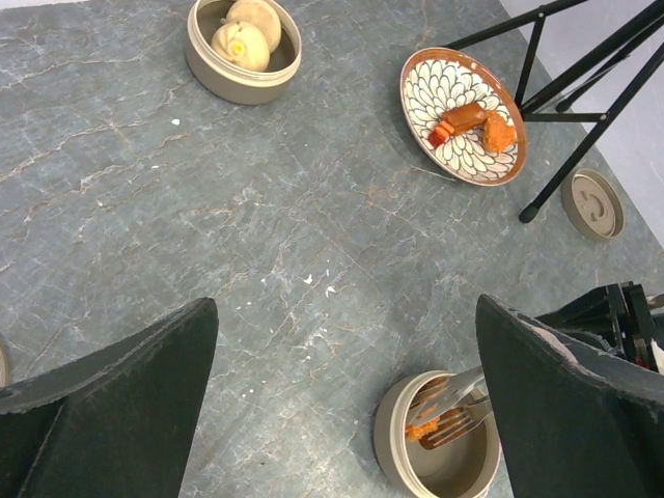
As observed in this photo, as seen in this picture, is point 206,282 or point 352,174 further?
point 352,174

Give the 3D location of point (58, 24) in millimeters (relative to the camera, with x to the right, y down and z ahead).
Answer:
(-258, -212, 431)

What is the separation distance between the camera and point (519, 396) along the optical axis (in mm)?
108

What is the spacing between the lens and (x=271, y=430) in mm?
387

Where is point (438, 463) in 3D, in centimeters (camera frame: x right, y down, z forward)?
(10.4, 20.9, 43.1)

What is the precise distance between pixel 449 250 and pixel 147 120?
356mm

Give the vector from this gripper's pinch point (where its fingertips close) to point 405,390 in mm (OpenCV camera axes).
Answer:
(62, 108, 250)

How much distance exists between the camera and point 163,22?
1.567 ft

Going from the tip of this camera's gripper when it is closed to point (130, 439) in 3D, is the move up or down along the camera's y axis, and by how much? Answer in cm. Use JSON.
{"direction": "down", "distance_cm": 1.9}

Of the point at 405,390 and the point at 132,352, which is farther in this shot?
the point at 405,390

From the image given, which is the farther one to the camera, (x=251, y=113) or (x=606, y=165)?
(x=606, y=165)

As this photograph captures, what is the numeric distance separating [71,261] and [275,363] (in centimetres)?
18.9

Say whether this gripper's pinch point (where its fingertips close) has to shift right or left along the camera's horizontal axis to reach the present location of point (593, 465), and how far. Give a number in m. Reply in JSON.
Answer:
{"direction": "right", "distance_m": 0.041}

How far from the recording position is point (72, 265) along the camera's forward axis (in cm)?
36.8

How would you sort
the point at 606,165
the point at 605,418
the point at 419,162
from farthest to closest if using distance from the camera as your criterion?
the point at 606,165 → the point at 419,162 → the point at 605,418

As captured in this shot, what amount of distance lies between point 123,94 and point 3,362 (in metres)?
0.26

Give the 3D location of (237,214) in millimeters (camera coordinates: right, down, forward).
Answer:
(-92, -34, 440)

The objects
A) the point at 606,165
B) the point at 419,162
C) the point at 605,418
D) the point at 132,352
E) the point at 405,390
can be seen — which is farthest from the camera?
the point at 606,165

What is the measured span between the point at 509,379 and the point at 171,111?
1.399 feet

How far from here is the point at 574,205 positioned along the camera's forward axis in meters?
0.64

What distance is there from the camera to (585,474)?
7.8 centimetres

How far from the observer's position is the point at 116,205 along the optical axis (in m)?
0.40

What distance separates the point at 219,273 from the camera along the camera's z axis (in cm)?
41.4

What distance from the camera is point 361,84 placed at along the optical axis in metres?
0.57

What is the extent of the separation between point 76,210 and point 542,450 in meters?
0.40

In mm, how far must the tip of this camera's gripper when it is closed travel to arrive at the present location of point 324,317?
297

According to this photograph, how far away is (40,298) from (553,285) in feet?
1.88
